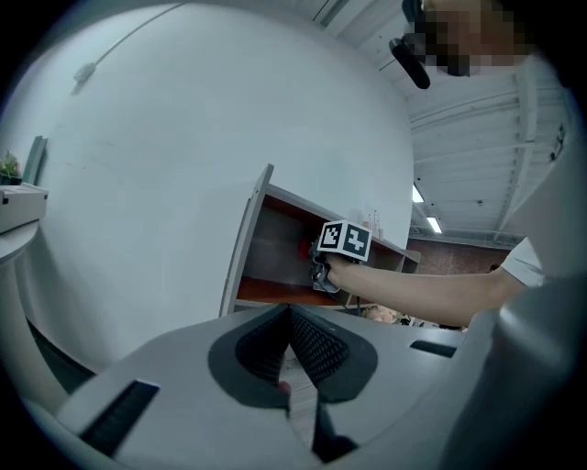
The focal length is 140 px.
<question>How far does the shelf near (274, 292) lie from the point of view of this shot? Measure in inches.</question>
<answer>Roughly 13.0 inches.</answer>
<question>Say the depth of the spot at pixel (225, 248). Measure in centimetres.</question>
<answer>Roughly 34.2 centimetres.</answer>
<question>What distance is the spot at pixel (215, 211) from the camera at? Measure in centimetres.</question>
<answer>Roughly 32.7 centimetres.</answer>
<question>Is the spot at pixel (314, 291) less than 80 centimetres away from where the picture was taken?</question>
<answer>Yes.</answer>
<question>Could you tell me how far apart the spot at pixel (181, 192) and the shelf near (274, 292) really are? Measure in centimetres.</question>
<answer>Roughly 34.9 centimetres.</answer>
